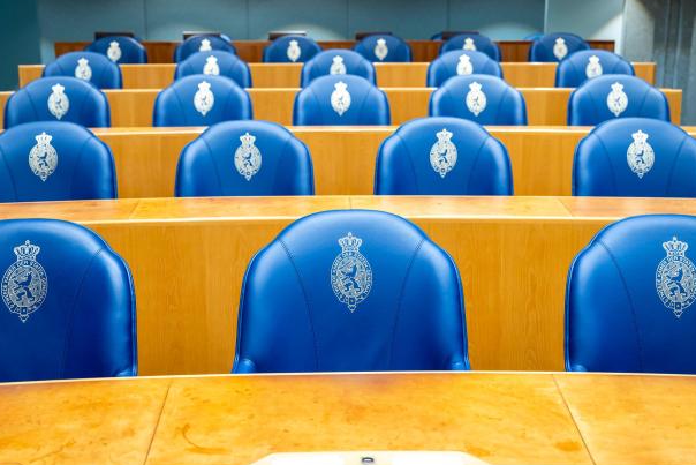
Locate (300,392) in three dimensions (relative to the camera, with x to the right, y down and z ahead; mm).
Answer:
(-81, 273, 1404)

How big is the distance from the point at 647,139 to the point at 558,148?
81 cm

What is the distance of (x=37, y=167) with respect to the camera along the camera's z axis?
3.03 metres

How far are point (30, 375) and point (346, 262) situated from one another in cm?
75

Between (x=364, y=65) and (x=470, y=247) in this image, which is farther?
(x=364, y=65)

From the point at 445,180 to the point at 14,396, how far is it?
6.55ft

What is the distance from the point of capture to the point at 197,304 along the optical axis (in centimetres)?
240

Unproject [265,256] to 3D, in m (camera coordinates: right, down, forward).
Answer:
(-0.18, 0.05, 1.84)

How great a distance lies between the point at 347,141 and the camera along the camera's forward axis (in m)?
3.91

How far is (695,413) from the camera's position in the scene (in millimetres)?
1324

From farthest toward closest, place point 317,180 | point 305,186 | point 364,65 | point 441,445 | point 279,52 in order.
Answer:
point 279,52, point 364,65, point 317,180, point 305,186, point 441,445

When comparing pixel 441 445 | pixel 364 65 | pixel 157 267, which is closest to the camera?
pixel 441 445

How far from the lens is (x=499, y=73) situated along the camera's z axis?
6178 mm

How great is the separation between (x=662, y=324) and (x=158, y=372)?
1411 millimetres

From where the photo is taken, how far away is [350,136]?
390 cm

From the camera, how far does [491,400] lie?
138cm

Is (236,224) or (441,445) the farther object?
(236,224)

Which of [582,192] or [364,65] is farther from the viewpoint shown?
[364,65]

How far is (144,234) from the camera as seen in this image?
7.80ft

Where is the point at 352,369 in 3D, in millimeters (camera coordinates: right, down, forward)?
(9, 310, 1864)

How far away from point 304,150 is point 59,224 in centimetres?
131

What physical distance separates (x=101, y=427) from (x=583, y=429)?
2.46 ft

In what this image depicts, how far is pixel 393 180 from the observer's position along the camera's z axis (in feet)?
10.1
